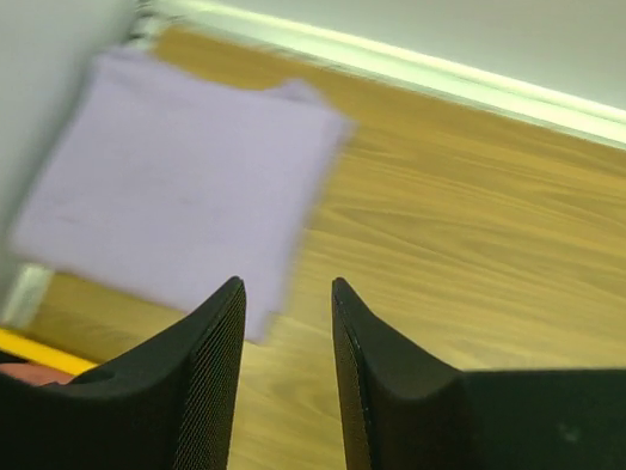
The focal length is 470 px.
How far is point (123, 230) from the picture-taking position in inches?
16.78

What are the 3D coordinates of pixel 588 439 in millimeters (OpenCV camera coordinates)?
(18, 14, 31)

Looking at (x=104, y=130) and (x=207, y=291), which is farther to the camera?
(x=104, y=130)

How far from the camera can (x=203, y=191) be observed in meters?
0.436

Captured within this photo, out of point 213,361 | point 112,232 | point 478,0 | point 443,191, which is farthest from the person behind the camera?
point 443,191

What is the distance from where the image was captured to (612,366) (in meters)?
0.430

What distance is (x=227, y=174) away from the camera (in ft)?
1.443

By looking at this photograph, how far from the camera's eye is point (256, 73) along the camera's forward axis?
19.34 inches

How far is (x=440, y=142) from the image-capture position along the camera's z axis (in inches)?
18.91

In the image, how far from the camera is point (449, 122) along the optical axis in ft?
1.599

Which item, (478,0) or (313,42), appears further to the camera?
(313,42)

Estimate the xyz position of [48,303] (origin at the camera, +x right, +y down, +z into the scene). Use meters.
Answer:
(-0.239, 0.061, 0.415)

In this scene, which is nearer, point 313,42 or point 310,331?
point 310,331

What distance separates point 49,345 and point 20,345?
0.061 m

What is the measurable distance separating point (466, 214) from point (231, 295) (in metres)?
0.378

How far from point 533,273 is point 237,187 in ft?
0.963

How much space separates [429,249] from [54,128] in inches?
15.33

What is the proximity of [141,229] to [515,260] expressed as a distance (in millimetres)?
354

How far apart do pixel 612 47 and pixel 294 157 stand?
28.7cm

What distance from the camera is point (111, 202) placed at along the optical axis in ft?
1.420

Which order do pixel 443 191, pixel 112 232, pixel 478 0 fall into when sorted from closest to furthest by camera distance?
pixel 478 0
pixel 112 232
pixel 443 191

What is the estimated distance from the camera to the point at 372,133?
1.571 feet

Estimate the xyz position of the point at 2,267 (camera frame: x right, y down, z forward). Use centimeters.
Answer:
(-29.6, 3.1, 43.8)
